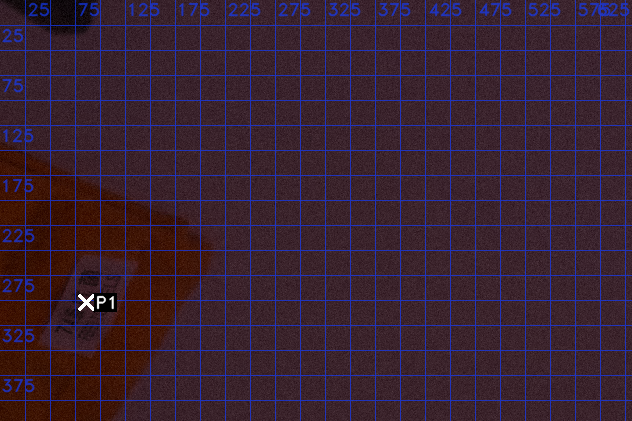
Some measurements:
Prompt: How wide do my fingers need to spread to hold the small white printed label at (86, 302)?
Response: Approx. 31 mm.

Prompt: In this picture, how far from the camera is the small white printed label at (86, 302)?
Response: Approx. 507 mm.

